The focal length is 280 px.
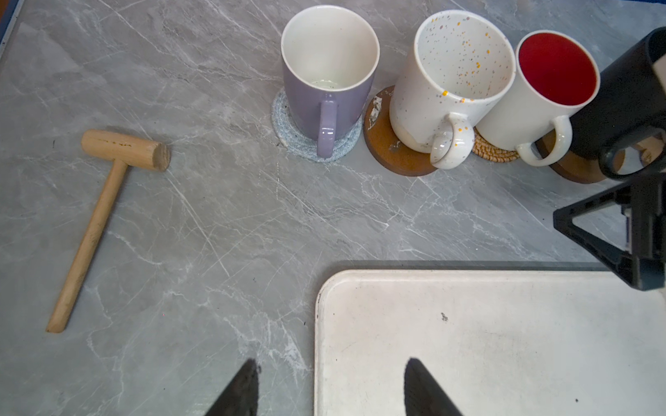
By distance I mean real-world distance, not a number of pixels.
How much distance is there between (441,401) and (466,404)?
233mm

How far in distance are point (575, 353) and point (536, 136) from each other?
210 millimetres

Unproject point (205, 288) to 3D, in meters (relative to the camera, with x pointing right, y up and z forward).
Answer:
(-0.122, -0.073, 0.263)

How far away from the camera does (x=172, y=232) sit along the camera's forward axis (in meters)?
0.28

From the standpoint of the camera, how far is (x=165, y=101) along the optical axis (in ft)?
1.05

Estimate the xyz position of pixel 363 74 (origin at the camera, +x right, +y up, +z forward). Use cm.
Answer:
(3.0, 12.3, 27.6)

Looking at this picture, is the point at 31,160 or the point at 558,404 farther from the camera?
the point at 31,160

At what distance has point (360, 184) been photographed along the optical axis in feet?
1.01

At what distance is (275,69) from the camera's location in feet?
1.14

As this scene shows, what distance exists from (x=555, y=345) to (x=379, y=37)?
0.39 meters

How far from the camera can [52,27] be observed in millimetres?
340

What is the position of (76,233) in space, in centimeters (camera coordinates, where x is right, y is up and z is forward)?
(-24.9, -2.3, 26.9)

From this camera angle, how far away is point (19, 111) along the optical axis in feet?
0.99

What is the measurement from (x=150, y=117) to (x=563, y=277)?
47.9 centimetres

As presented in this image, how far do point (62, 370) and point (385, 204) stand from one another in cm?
32.7

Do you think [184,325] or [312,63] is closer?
[184,325]

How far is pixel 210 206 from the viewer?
28.8 cm

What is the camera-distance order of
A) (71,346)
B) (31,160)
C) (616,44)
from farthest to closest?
(616,44) > (31,160) > (71,346)

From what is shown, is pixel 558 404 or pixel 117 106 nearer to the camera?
pixel 558 404

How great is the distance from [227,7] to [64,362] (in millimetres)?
406

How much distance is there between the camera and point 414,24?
1.282ft

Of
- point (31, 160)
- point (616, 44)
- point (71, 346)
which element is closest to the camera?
point (71, 346)

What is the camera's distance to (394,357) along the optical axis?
25.5 centimetres
